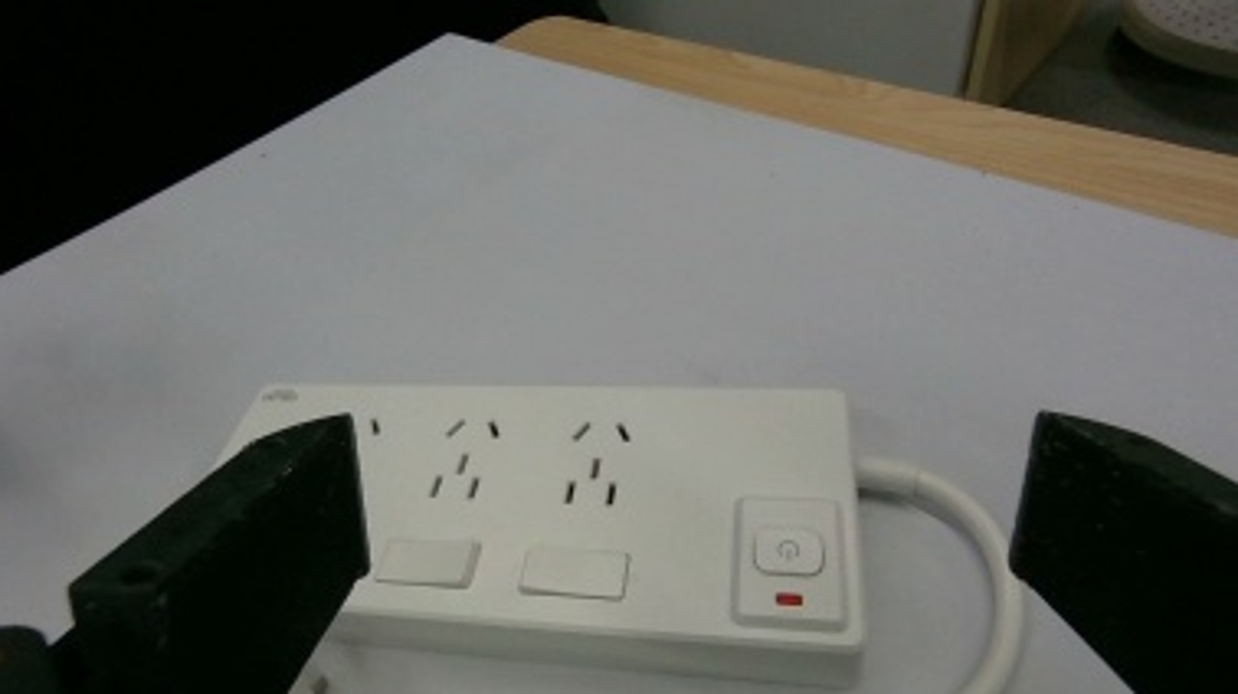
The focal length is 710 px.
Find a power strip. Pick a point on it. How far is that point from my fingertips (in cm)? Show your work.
Where the fingertips would meet: pixel (680, 433), depth ≈ 11.2 cm
Power strip: pixel (614, 528), depth ≈ 20.4 cm
Forward = object depth - fingertip depth = 20.4 - 11.2 = 9.2 cm
Right of the fingertips ≈ -1.2 cm
Down from the fingertips ≈ 3.3 cm
Total distance = √(forward² + right² + down²) = √(9.2² + (-1.2)² + 3.3²) = 9.8 cm
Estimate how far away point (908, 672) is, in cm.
19.0
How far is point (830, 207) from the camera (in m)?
0.329
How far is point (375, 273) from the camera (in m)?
0.346
